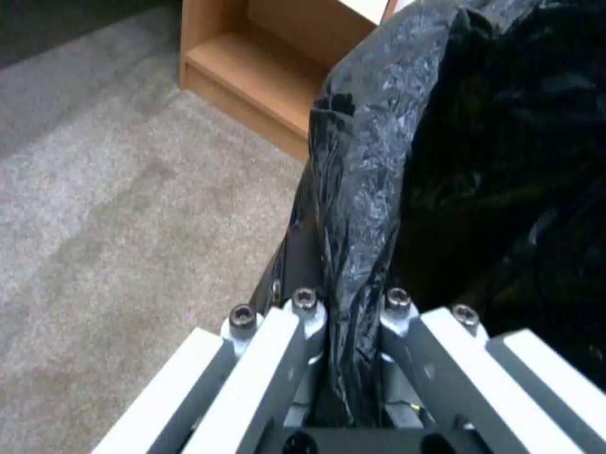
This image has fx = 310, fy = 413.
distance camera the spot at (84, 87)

Looks like 612 millimeters.

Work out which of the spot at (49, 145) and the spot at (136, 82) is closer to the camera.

The closer one is the spot at (49, 145).

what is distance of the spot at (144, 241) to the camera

Close to 473 millimeters.

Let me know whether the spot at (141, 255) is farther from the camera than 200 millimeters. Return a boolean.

True

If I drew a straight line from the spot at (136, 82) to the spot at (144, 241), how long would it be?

Around 351 millimeters, point to point.

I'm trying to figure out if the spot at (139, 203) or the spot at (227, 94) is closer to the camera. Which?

Looks like the spot at (139, 203).

